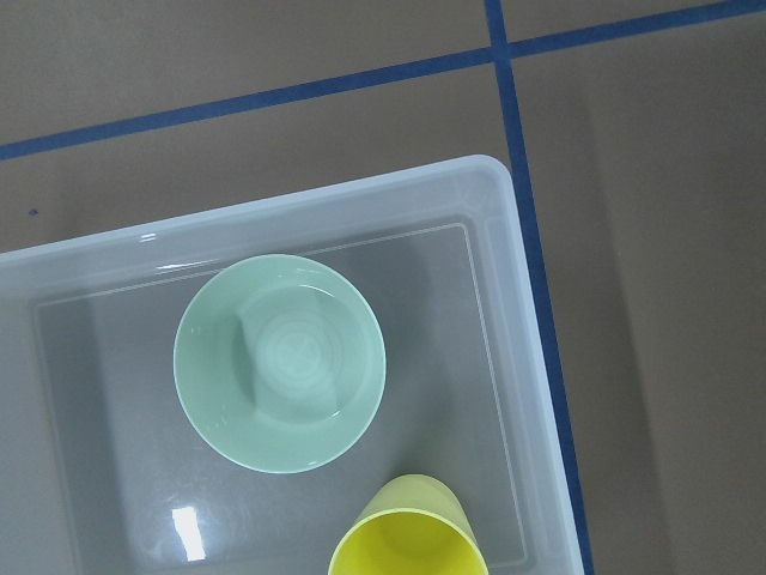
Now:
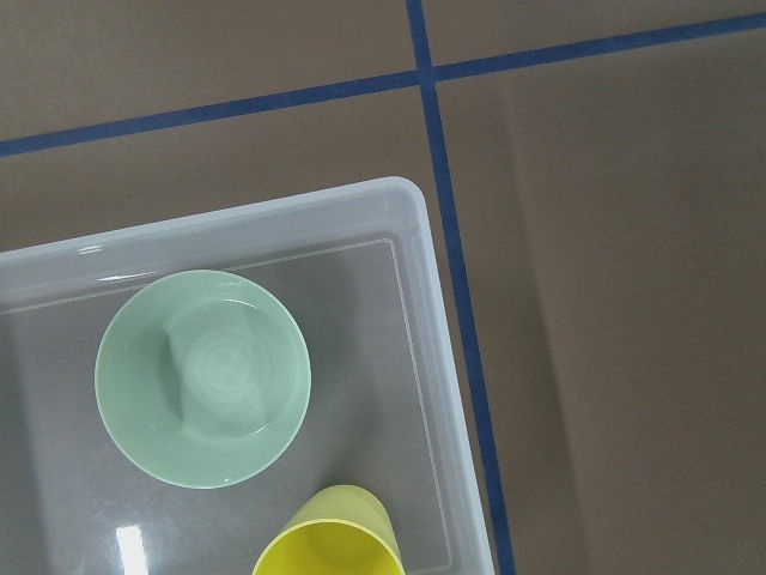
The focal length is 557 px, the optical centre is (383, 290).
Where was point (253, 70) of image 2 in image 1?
[323, 51]
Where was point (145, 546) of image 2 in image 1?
[219, 529]
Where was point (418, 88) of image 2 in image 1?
[492, 65]
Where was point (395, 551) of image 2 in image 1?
[475, 543]
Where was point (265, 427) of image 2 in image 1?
[335, 413]
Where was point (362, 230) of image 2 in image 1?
[434, 214]
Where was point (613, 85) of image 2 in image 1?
[705, 57]
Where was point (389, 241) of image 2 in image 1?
[462, 225]
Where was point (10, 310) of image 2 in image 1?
[89, 295]
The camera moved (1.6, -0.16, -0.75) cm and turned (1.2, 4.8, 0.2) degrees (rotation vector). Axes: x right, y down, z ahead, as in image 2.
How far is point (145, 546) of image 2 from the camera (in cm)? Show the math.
Same point in image 1: (219, 529)
Lens distortion: small
Without the rotation = (219, 529) rotated by (-1.2, -4.8, -0.2) degrees = (166, 551)
Disparity in x = 166 - 145 = 21 px
Pixels from centre = 166 - 383 = -217 px
Depth = (focal length · move right - pixels from centre · move ahead) / disparity = (557 · 1.6 - (-217) · (-0.75)) / 21 = (891.2 - 162.75) / 21 = 728.45 / 21 = 34.7 cm
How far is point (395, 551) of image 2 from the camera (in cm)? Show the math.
Same point in image 1: (475, 543)
Lens distortion: small
Without the rotation = (475, 543) rotated by (-1.2, -4.8, -0.2) degrees = (429, 554)
Disparity in x = 429 - 395 = 34 px
Pixels from centre = 429 - 383 = 46 px
Depth = (focal length · move right - pixels from centre · move ahead) / disparity = (557 · 1.6 - 46 · (-0.75)) / 34 = (891.2 - (-34.5)) / 34 = 925.7 / 34 = 27.2 cm
